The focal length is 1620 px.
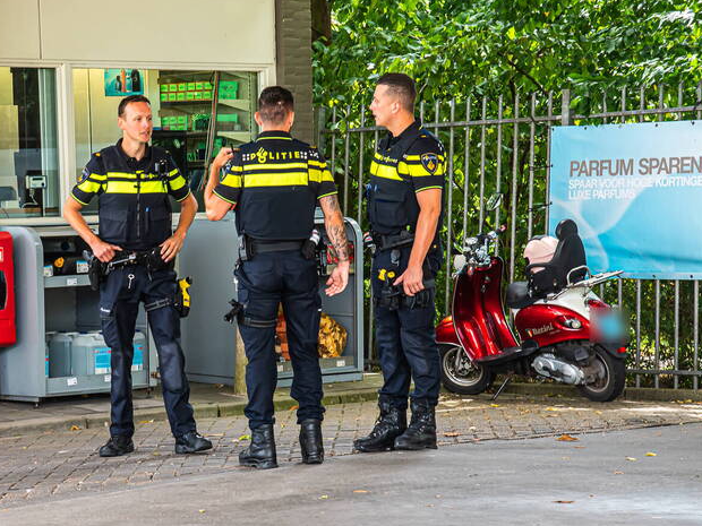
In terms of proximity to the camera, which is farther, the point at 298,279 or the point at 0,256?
the point at 0,256

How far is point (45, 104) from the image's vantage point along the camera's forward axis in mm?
12966

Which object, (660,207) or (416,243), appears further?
(660,207)

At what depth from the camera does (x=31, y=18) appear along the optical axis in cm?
1270

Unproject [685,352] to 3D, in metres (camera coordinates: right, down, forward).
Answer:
(2.91, 0.78, 14.16)

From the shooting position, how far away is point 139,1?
1333 centimetres

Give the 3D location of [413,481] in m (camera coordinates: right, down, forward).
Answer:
(0.32, 1.11, 8.25)

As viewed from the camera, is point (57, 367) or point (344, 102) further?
point (344, 102)

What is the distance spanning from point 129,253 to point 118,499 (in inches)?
69.4

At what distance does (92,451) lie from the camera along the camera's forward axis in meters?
9.77

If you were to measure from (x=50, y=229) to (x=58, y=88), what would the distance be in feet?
5.51

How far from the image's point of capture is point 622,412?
11.3m

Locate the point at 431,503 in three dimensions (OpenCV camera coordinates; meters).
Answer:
(0.38, 1.13, 7.62)

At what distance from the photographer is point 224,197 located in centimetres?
879

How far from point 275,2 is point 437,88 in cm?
378

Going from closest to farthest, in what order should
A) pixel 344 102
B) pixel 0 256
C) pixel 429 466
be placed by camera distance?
pixel 429 466
pixel 0 256
pixel 344 102

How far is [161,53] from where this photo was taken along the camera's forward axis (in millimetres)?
13463

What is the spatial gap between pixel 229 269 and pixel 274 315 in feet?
11.5

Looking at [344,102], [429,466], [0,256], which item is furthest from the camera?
[344,102]

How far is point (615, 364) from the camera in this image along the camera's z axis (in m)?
11.9

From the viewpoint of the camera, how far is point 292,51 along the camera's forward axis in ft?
46.6

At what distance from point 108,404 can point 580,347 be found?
347cm

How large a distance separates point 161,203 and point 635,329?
5151mm
